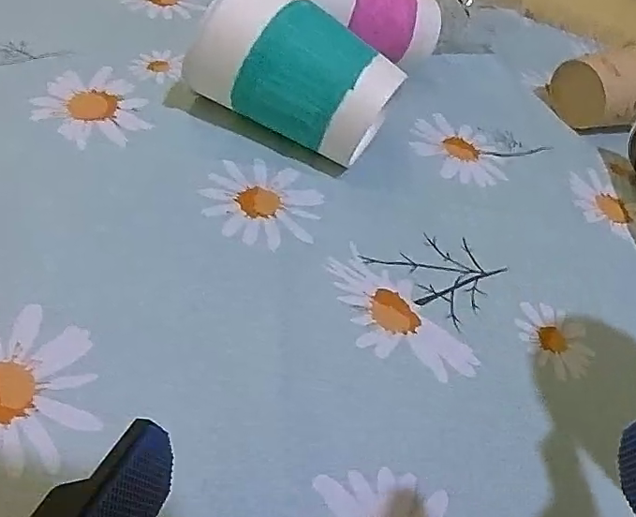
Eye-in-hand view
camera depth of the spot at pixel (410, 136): 31.8 centimeters
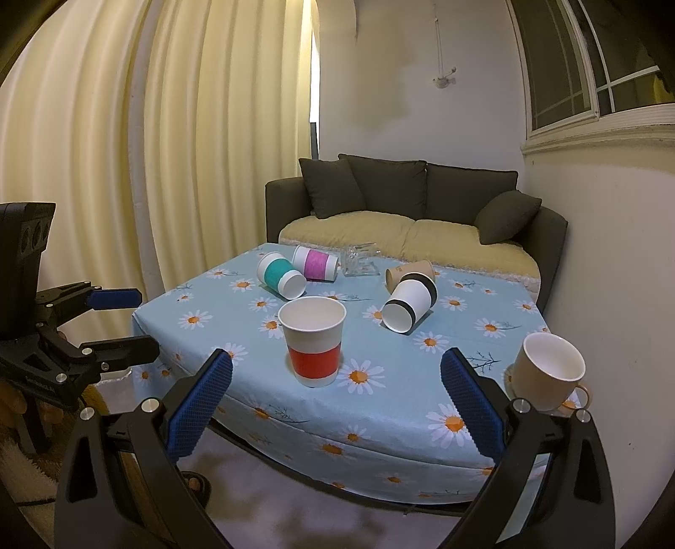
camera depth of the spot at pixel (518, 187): 121.6 centimeters
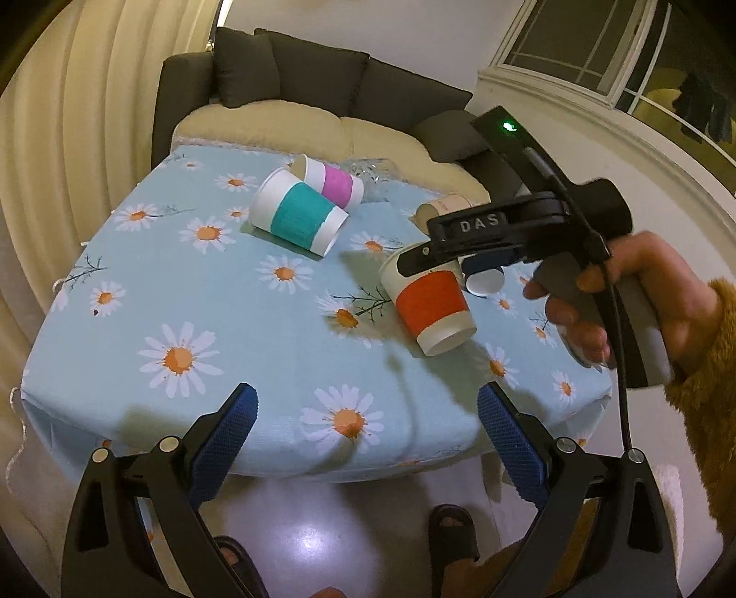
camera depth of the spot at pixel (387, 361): 24.3 centimeters
